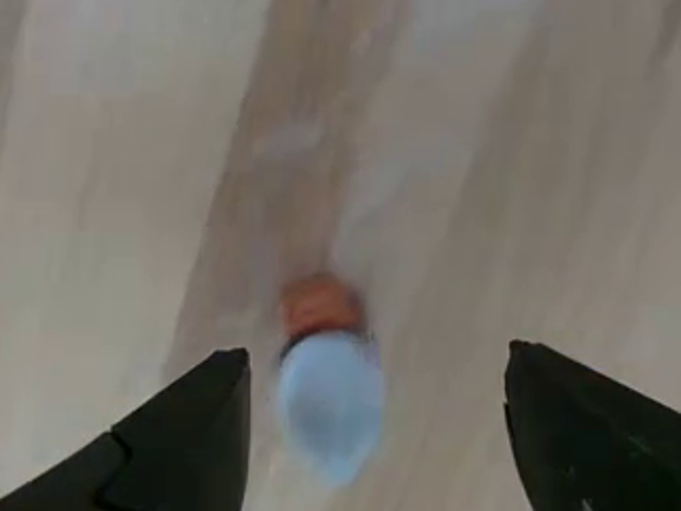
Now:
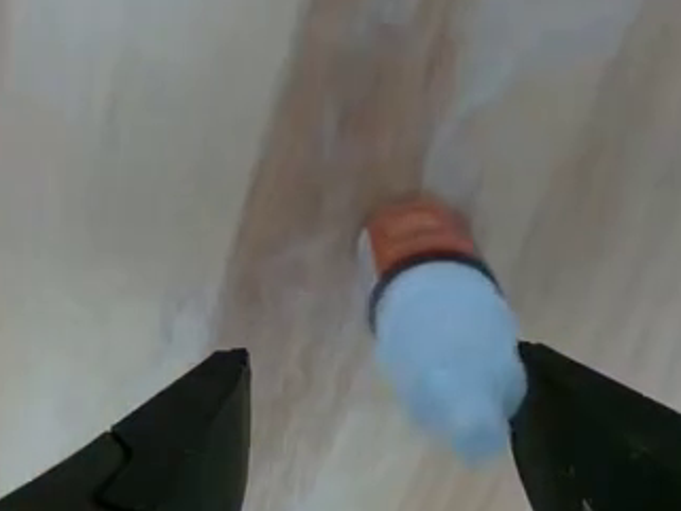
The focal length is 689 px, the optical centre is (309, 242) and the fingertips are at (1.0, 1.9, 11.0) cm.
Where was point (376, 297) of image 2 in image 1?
[285, 358]
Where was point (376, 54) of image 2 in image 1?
[292, 168]
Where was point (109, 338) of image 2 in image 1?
[81, 375]
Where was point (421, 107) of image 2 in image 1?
[326, 208]
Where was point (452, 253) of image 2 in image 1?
[346, 324]
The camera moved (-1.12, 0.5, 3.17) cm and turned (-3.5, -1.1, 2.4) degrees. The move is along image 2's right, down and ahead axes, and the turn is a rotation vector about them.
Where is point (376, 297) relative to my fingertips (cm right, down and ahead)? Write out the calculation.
Same point in image 1: (285, 358)
Lens distortion: small
Corrected for the turn = (285, 358) rotated by (3.5, 1.1, -2.4) degrees = (302, 316)
Shift in x = 302 - 376 = -74 px
Pixels from centre = 302 - 309 = -7 px
Depth = (focal length * move right - pixels from centre * move ahead) / shift = (689 * (-1.12) - (-7) * 3.17) / (-74) = (-771.68 - (-22.19)) / (-74) = -749.49 / (-74) = 10.1 cm
Right of the camera = (x - centre x) * depth / focal length = (376 - 309) * 10.1 / 689 = 1.0 cm
Down from the camera = (y - centre y) * depth / focal length = (297 - 242) * 10.1 / 689 = 0.8 cm
From the fingertips = (right, down, depth) - fingertips = (1.0, 0.8, 10.1) - (1.0, 1.9, 11.0) = (0.0, -1.1, -0.9) cm
Would closing now pinch that exact spot? maybe
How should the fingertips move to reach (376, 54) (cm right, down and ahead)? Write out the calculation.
Same point in image 1: (292, 168)
Lens distortion: small
Corrected for the turn = (292, 168) rotated by (3.5, 1.1, -2.4) degrees = (301, 126)
Shift in x = 301 - 376 = -75 px
Pixels from centre = 301 - 309 = -8 px
Depth = (focal length * move right - pixels from centre * move ahead) / shift = (689 * (-1.12) - (-8) * 3.17) / (-75) = (-771.68 - (-25.36)) / (-75) = -746.32 / (-75) = 10.0 cm
Right of the camera = (x - centre x) * depth / focal length = (376 - 309) * 10.0 / 689 = 1.0 cm
Down from the camera = (y - centre y) * depth / focal length = (54 - 242) * 10.0 / 689 = -2.7 cm
From the fingertips = (right, down, depth) - fingertips = (1.0, -2.7, 10.0) - (1.0, 1.9, 11.0) = (0.0, -4.6, -1.0) cm
Would closing now pinch that exact spot? no
